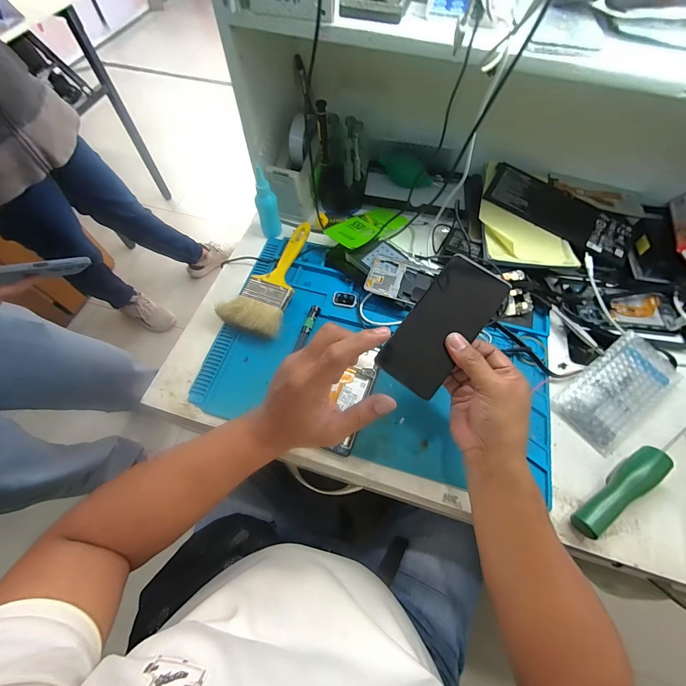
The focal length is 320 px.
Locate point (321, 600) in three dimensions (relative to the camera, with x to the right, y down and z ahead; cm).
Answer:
(-2.3, 26.7, 32.8)

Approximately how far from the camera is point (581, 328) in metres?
0.461

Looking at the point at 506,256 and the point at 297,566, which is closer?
the point at 297,566

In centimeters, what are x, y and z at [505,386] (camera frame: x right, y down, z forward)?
(15.4, 4.2, 30.1)

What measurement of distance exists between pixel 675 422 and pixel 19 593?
739 mm

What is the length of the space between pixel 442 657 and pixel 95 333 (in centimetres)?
153.6

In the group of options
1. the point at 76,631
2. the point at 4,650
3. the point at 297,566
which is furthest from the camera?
the point at 297,566

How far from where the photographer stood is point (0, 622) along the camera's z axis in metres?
0.219

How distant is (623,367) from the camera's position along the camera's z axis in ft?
1.449

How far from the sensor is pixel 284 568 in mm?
359

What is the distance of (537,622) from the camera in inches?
10.99

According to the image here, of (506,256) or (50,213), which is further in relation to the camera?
(50,213)

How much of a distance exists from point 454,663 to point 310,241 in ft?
2.203

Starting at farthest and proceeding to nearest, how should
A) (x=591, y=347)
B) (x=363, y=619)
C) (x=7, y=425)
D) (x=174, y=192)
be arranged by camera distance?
(x=174, y=192) > (x=7, y=425) > (x=591, y=347) > (x=363, y=619)

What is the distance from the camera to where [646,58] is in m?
0.315

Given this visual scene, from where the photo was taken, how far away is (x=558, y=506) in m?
0.380

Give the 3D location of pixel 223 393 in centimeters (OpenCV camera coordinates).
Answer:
(-16.4, 6.9, 43.7)

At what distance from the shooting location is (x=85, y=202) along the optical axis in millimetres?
899

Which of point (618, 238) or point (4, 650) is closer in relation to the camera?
point (4, 650)

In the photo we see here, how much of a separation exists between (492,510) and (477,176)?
567mm

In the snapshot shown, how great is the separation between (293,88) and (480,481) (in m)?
0.659

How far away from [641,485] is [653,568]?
87 millimetres

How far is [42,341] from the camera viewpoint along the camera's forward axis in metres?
0.589
